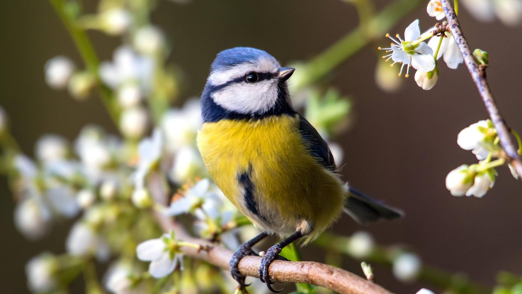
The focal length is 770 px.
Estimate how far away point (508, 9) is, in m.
0.364
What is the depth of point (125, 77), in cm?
37.7
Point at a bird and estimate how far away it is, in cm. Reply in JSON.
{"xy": [271, 158], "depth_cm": 31.1}
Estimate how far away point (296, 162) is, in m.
0.314
